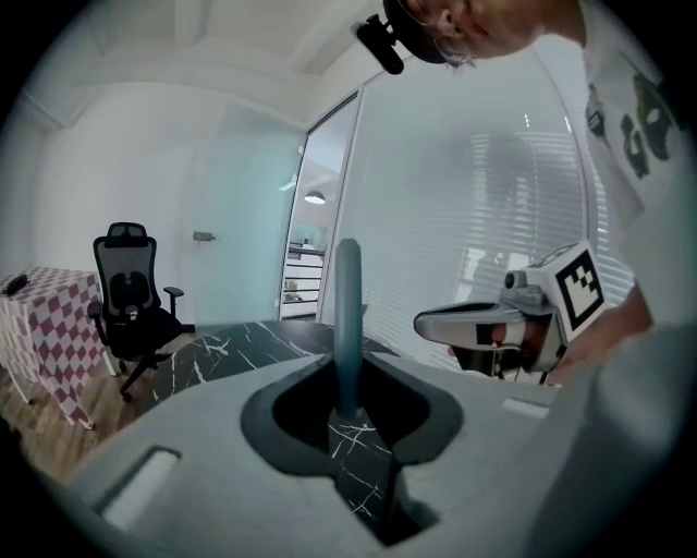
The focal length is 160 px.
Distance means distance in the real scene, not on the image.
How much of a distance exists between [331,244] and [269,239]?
0.952 metres

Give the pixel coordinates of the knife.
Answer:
[346,305]

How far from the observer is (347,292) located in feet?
0.315

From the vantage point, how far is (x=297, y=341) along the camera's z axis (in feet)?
1.907

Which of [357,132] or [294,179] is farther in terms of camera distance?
[294,179]

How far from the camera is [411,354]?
0.592 meters

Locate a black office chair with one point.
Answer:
(131, 301)

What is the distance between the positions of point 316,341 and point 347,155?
1.077 metres

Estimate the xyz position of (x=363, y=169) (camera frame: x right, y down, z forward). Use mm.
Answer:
(81, -602, 825)

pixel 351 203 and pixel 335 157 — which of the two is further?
pixel 335 157

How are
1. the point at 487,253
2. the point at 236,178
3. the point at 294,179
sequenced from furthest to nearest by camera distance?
the point at 294,179
the point at 236,178
the point at 487,253

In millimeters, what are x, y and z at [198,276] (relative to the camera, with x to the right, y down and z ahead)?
(-1383, -1, 1202)

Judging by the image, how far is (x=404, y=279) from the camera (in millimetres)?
642

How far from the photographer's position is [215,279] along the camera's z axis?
1309 millimetres

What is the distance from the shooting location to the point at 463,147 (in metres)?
0.440

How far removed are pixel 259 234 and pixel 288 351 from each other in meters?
1.392

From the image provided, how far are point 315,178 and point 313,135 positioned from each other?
0.652 m

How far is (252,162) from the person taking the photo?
126.9cm

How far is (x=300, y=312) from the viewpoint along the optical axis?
2.361 metres
